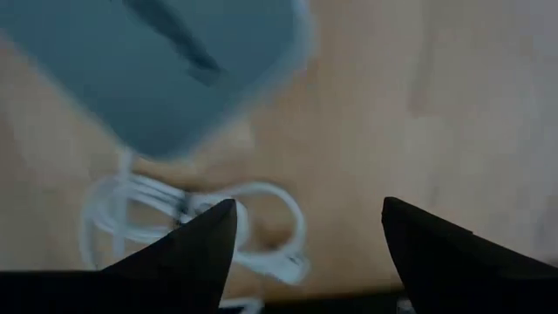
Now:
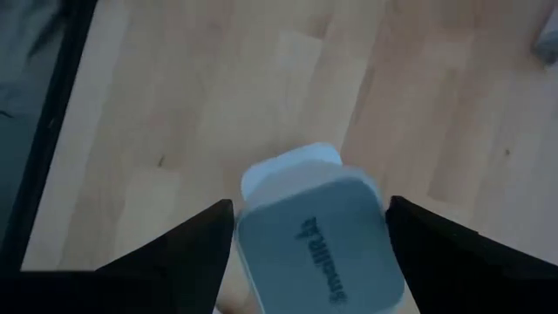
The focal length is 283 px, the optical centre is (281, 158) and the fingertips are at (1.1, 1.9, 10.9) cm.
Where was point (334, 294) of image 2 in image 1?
[194, 66]
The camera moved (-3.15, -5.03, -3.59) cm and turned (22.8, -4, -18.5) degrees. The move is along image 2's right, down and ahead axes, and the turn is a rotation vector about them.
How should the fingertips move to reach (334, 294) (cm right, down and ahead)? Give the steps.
Match in image 1: (194, 66)
Lens distortion: small
With the camera's turn undone = (194, 66) rotated by (-22.8, 4, 18.5) degrees = (233, 163)
Disparity in y = 163 − 294 = -131 px
Pixels from centre = 163 − 158 = 5 px
Depth = (focal length × move down − pixels from centre × move ahead) / disparity = (283 × (-5.03) − 5 × (-3.59)) / (-131) = (-1423.49 − (-17.95)) / (-131) = -1405.54 / (-131) = 10.7 cm
Right of the camera = (x − centre x) × depth / focal length = (334 − 281) × 10.7 / 283 = 2.0 cm
Down from the camera = (y − centre y) × depth / focal length = (294 − 158) × 10.7 / 283 = 5.1 cm
Offset = (right, down, depth) − fingertips = (2.0, 5.1, 10.7) − (1.1, 1.9, 10.9) = (0.9, 3.2, -0.2) cm
Between the fingers? no
